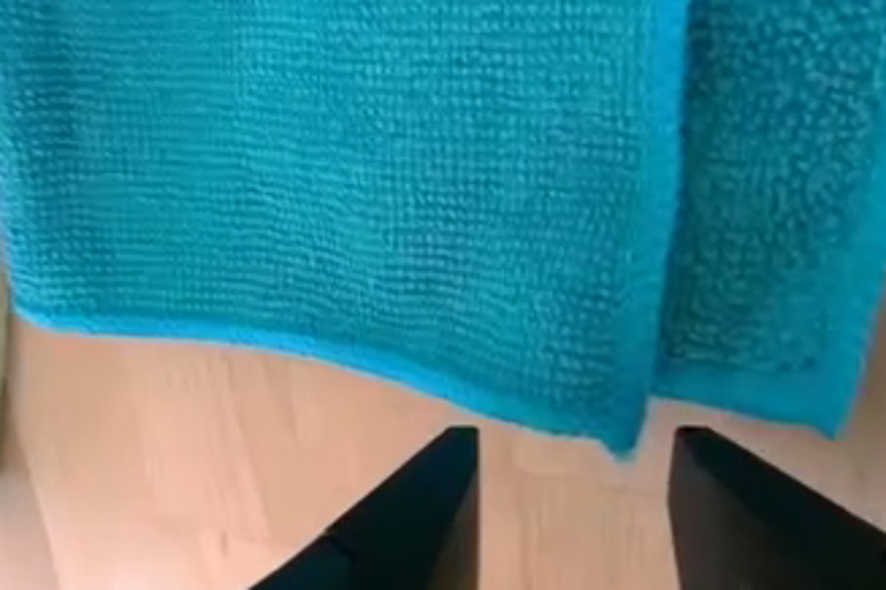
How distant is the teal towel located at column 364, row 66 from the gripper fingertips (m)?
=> 0.064 m
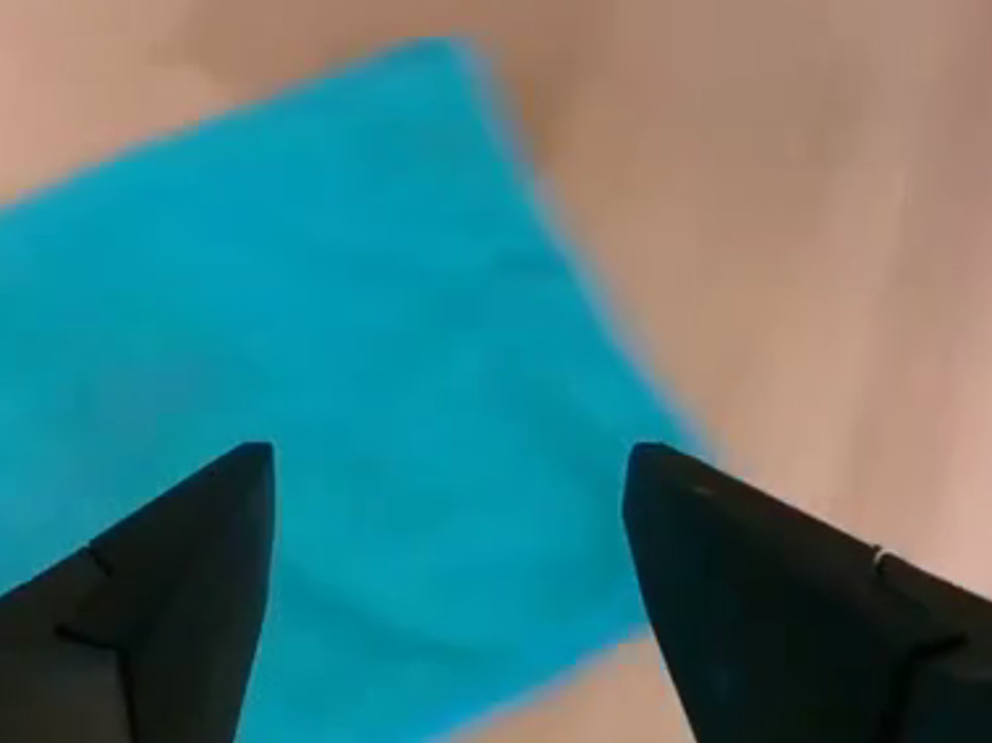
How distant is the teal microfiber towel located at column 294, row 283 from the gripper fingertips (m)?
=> 0.094 m
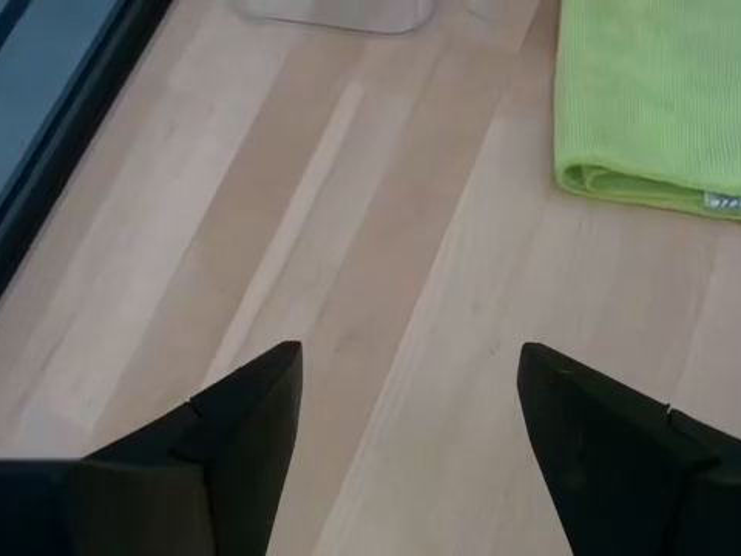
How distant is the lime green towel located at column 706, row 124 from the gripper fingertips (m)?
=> 0.275 m
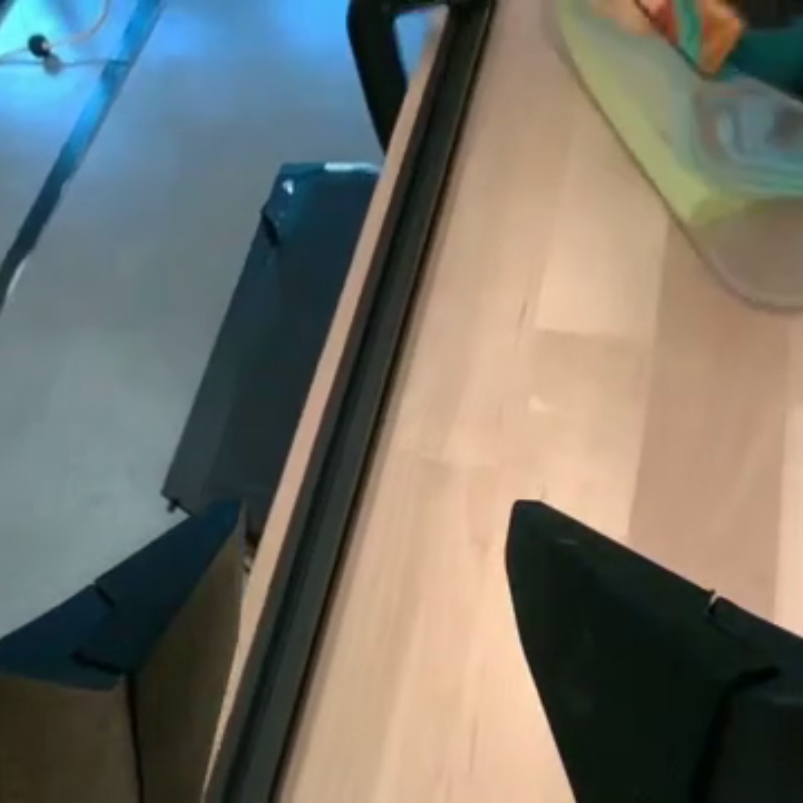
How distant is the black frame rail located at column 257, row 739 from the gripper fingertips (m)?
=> 0.174 m
